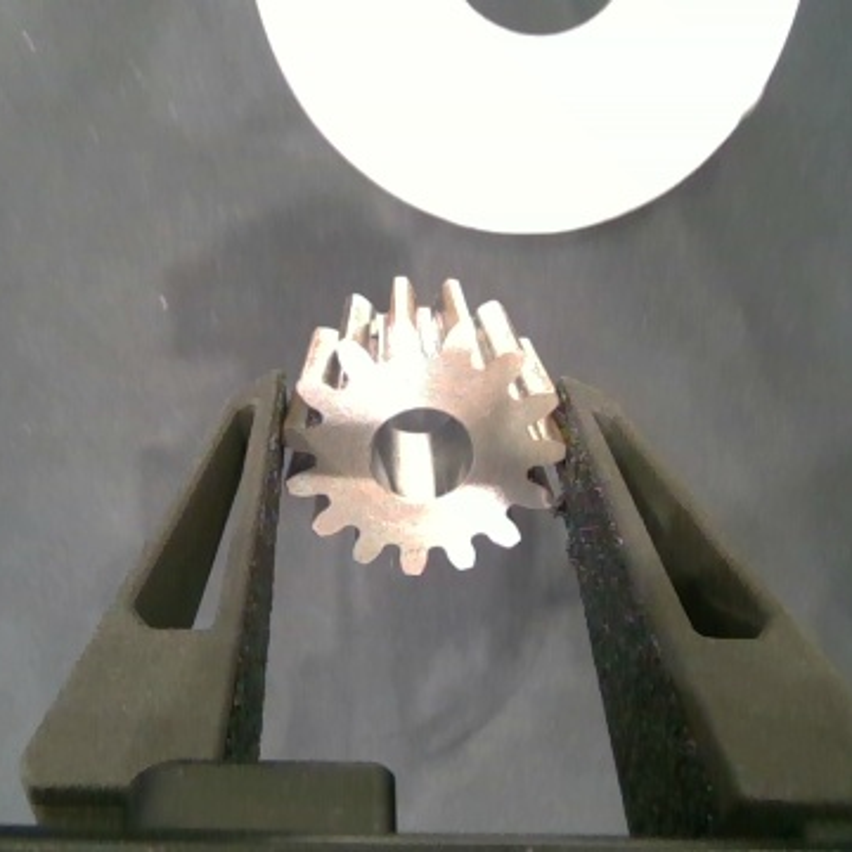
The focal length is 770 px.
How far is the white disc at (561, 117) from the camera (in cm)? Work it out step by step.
True size ~ 11.3 cm
Edge pixels: (308, 117), (744, 117)
Size in the image = 744 - 308 = 436 px
Distance from the camera = focal length * true size / size in the image = 770 * 11.3 / 436 = 20.0 cm
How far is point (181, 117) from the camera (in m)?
0.187
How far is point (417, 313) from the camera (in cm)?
11.9
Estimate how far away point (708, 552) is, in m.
0.087
